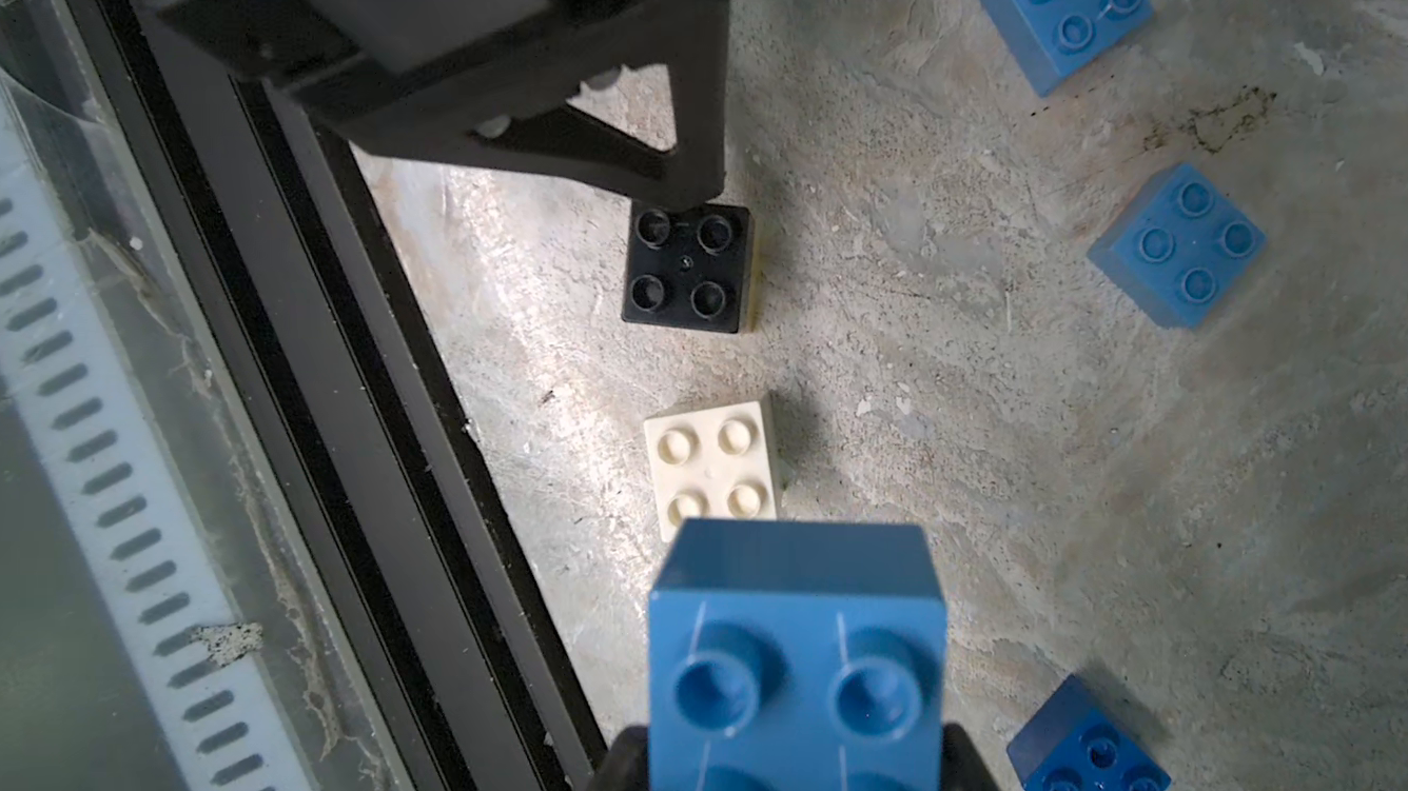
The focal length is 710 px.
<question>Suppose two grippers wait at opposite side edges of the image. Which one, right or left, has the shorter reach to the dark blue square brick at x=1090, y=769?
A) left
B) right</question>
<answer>B</answer>
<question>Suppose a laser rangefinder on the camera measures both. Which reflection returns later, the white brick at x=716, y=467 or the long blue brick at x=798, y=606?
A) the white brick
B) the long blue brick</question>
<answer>A</answer>
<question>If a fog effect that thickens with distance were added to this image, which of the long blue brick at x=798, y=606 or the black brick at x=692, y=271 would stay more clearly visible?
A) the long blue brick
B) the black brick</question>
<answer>A</answer>
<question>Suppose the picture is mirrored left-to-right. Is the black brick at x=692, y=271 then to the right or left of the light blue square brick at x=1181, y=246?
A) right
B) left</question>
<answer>A</answer>
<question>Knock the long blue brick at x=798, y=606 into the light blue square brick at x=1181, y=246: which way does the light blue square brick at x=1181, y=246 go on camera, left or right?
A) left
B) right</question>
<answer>B</answer>
